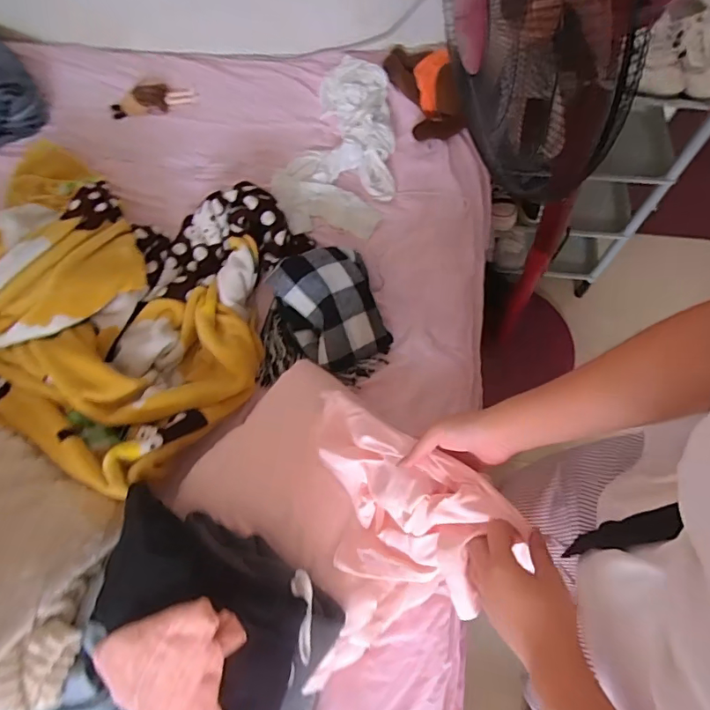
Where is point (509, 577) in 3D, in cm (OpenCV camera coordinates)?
(13.6, 19.6, 43.4)

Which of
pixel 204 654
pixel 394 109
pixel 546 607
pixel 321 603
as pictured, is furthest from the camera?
pixel 394 109

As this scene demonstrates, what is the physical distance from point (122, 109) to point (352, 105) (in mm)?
570

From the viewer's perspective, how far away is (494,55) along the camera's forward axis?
0.653m

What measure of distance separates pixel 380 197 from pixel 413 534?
2.490ft

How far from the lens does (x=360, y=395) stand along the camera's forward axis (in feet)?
2.831

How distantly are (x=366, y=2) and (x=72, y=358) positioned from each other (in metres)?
1.076

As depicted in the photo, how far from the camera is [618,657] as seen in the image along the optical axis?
0.364m

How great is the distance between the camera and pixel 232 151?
1185mm

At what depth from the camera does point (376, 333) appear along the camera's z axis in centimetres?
90.2

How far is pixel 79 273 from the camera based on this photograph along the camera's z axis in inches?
33.84

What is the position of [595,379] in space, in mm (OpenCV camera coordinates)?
(211, 21, 433)

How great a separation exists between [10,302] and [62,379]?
0.178m

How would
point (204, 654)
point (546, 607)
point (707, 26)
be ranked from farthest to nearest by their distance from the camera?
point (707, 26) > point (204, 654) > point (546, 607)

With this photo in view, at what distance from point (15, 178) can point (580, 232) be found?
133.6 cm

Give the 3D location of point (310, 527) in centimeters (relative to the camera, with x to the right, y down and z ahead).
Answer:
(-6.3, 24.2, 69.3)

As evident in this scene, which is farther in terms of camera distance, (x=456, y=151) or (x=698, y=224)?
(x=698, y=224)

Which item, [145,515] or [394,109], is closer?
[145,515]

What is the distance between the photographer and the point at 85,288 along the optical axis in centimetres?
86.5

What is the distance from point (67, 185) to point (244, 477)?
74.8 cm

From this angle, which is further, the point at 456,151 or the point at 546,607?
the point at 456,151

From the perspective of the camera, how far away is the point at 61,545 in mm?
680

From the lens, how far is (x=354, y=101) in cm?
113.7
